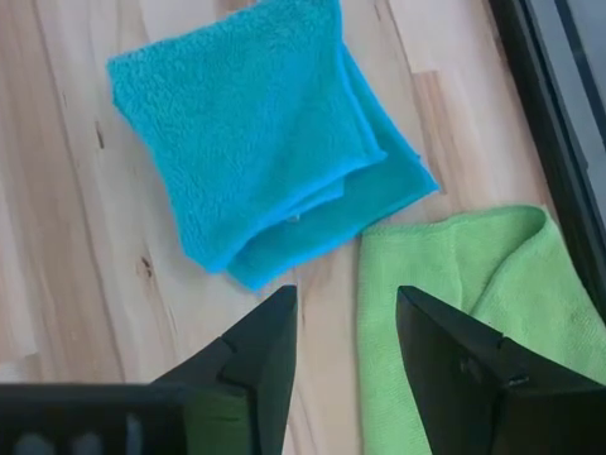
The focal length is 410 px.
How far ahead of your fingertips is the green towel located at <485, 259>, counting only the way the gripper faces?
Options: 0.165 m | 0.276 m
0.165 m
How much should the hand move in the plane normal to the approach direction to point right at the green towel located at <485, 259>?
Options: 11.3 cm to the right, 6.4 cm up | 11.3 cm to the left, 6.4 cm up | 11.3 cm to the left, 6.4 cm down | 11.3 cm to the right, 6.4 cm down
11.3 cm to the right, 6.4 cm down
